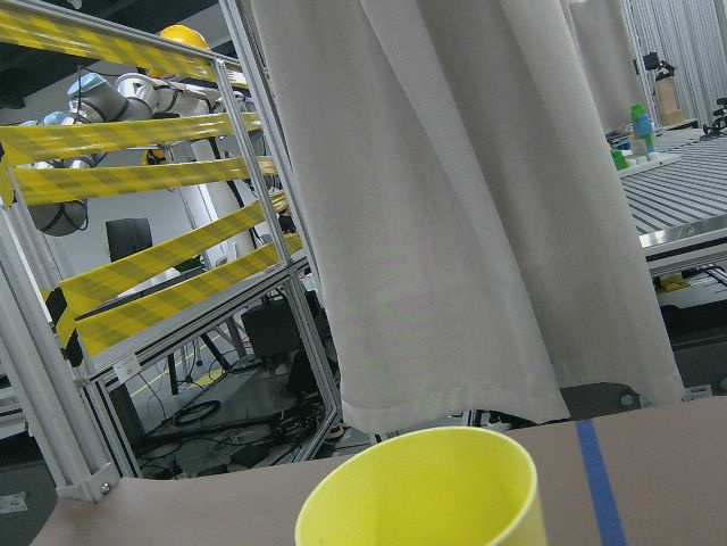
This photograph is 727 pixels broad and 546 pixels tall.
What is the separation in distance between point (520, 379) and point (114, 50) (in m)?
1.583

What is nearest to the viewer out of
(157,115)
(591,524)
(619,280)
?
(591,524)

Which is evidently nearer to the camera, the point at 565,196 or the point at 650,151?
the point at 565,196

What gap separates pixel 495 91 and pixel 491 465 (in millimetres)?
767

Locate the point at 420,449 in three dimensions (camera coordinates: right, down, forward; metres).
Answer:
(0.022, 0.066, 0.198)

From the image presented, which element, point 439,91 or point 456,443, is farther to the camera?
point 439,91

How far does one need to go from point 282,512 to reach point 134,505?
0.141m

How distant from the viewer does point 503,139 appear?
2.810ft

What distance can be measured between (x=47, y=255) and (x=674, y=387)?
127.6cm

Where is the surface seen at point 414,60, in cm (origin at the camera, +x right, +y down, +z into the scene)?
(7.7, -32.6, 80.1)

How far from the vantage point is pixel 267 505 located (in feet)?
1.153

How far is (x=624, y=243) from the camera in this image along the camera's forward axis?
2.478 feet

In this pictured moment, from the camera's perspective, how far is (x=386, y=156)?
0.935 metres

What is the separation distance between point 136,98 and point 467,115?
142.3 centimetres

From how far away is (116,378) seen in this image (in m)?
1.292

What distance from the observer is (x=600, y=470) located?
28.2cm

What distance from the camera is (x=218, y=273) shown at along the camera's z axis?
1837 millimetres

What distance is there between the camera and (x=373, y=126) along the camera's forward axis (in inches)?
36.95

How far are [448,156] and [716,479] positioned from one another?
2.046ft

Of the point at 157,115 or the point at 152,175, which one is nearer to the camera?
the point at 152,175

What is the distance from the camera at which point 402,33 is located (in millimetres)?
803

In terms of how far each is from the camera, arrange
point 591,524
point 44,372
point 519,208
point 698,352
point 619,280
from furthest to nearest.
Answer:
point 698,352 > point 519,208 > point 619,280 > point 44,372 > point 591,524

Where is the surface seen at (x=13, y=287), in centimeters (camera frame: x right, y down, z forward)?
(-26.8, 0.9, 40.1)
